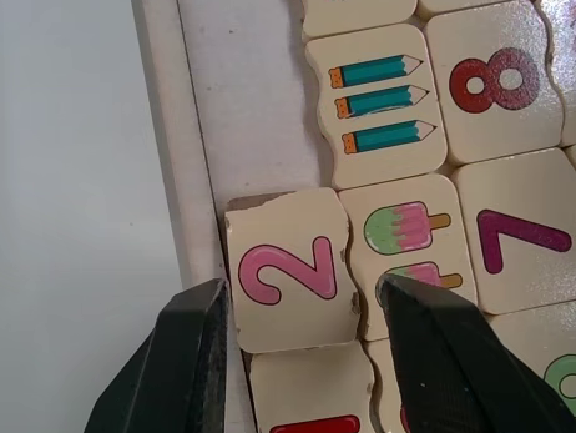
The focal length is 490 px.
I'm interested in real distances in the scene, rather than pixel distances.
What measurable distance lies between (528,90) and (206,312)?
0.09 metres

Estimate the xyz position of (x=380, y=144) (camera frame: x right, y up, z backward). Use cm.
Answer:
(2.2, 1.7, -11.8)

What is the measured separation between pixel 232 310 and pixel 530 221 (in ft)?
0.24

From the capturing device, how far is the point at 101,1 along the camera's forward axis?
0.390ft

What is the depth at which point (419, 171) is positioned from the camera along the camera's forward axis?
118mm

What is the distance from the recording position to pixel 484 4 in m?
0.12

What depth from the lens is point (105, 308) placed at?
0.12 m

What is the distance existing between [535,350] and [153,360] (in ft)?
0.31

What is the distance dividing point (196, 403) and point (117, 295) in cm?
6.1

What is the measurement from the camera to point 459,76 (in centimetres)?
12.0

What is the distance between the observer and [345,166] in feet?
0.38

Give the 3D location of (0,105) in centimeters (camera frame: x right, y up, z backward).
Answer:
(-7.0, 2.7, -11.6)

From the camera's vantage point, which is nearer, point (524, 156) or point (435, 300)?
point (435, 300)

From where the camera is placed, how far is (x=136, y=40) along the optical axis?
0.388ft

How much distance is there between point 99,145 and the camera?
11.7cm

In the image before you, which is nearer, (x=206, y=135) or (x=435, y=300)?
(x=435, y=300)

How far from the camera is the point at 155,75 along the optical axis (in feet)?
0.39

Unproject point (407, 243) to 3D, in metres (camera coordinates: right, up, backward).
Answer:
(0.028, -0.007, -0.117)

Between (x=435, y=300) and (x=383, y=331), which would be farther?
(x=383, y=331)

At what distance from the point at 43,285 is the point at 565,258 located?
12.5 cm

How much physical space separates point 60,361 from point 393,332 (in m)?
0.08
